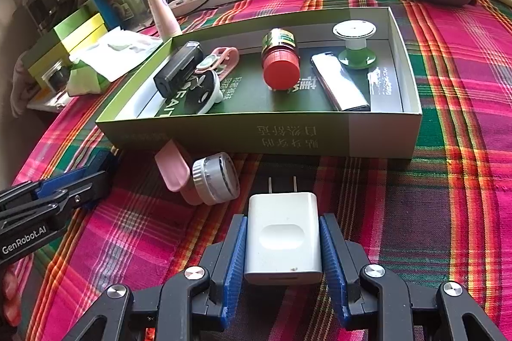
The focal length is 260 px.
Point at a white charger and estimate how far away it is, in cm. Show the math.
Position in the image: (283, 240)
Opposite edges: (247, 232), (318, 229)
Size in the image = √((318 − 247)² + (232 − 229)²) = 71 px
Real size ≈ 3.0 cm
Distance from the camera = focal length × real size / size in the image = 260 × 3.0 / 71 = 11.0 cm
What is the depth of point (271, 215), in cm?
11.3
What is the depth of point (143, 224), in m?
0.154
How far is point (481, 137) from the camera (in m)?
0.134
